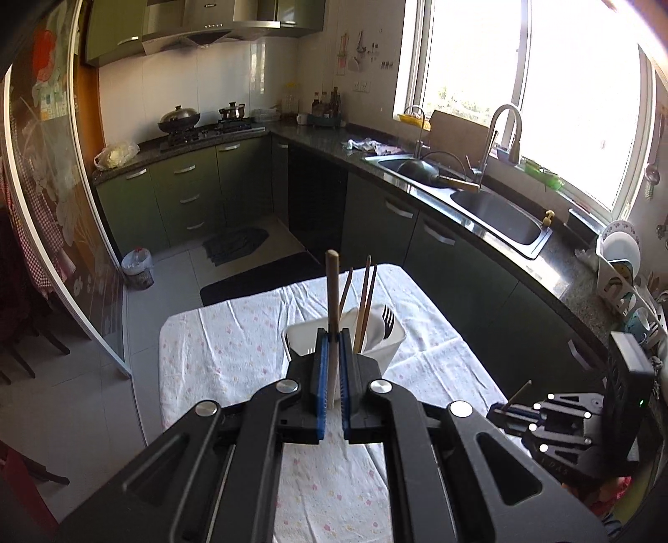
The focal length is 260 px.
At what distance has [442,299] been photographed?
0.860 meters

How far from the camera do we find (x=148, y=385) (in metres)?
0.975

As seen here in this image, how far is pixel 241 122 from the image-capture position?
5.276ft

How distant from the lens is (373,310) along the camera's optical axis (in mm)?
334

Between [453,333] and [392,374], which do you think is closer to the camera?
[392,374]

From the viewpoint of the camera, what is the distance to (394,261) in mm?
1024

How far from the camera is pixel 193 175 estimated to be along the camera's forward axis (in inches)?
57.06

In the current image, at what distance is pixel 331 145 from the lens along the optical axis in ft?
4.063

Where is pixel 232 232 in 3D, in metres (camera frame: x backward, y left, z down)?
(-1.941, 0.794, -0.328)

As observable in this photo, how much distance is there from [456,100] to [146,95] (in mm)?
2169

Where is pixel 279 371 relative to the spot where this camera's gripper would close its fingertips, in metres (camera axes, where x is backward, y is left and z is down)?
(-0.287, 0.089, 0.133)

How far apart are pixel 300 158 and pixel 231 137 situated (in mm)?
553

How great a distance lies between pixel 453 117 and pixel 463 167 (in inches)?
13.39

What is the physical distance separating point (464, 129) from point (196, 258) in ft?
6.275

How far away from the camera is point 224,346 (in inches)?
17.44

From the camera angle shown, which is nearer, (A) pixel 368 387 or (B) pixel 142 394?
(A) pixel 368 387

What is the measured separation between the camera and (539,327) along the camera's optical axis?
0.545m

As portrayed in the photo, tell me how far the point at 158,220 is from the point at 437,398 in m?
1.864

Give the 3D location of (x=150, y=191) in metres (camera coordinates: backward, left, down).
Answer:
(-1.312, 1.188, -0.538)

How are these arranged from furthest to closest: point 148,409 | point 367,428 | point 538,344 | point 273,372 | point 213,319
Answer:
point 148,409, point 538,344, point 213,319, point 273,372, point 367,428

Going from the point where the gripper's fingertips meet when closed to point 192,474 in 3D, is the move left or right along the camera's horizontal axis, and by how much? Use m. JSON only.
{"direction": "left", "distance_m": 0.033}

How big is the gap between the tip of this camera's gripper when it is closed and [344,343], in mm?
23

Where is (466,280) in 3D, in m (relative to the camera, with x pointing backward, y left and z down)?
(-0.741, -0.431, 0.021)

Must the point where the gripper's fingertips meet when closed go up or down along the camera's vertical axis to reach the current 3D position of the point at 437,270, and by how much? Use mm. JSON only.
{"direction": "up", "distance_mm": 48}

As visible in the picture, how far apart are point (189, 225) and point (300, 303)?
1.547m

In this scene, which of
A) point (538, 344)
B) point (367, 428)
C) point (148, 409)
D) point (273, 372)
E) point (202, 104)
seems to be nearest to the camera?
point (367, 428)
